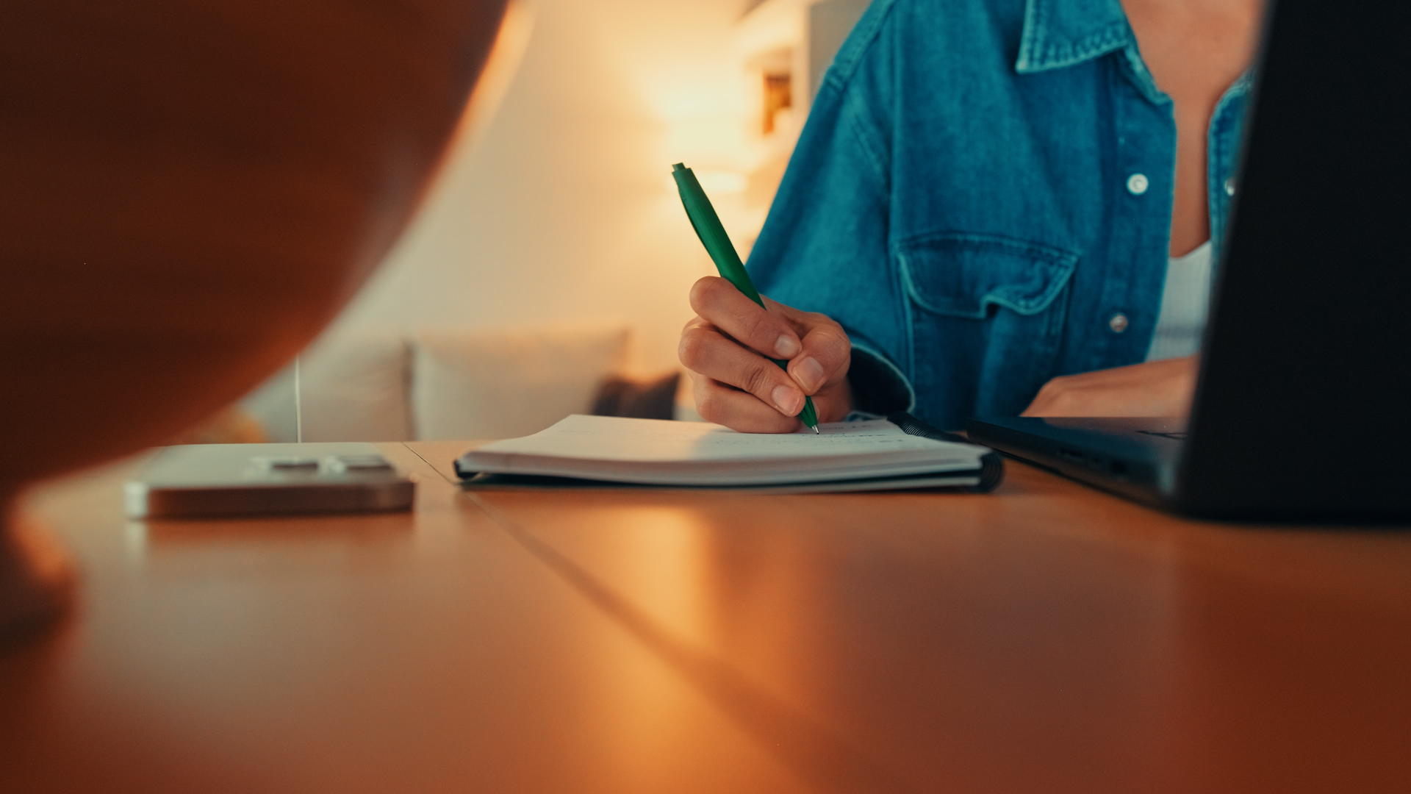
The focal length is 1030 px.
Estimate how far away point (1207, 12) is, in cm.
87.6
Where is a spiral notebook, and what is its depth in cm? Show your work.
Location: (735, 455)
Edge pixels: (464, 455), (1002, 464)
Apparent size = √((1002 − 464)² + (464 − 455)²) = 538 px
Real size ≈ 19.5 cm
Depth = focal length × real size / apparent size = 1030 × 19.5 / 538 = 37.3 cm
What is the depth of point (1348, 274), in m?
0.243
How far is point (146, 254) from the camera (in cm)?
16.3
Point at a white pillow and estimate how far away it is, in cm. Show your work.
Location: (508, 378)
Edge pixels: (412, 396), (624, 359)
Apparent size = √((624 − 412)² + (396 − 359)²) = 215 px
Real size ≈ 41.1 cm
Depth = focal length × real size / apparent size = 1030 × 41.1 / 215 = 196.9 cm
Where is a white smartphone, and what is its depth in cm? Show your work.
Location: (265, 482)
Edge pixels: (127, 485), (409, 479)
Apparent size = √((409 − 127)² + (485 − 479)²) = 282 px
Real size ≈ 8.7 cm
Depth = focal length × real size / apparent size = 1030 × 8.7 / 282 = 31.8 cm
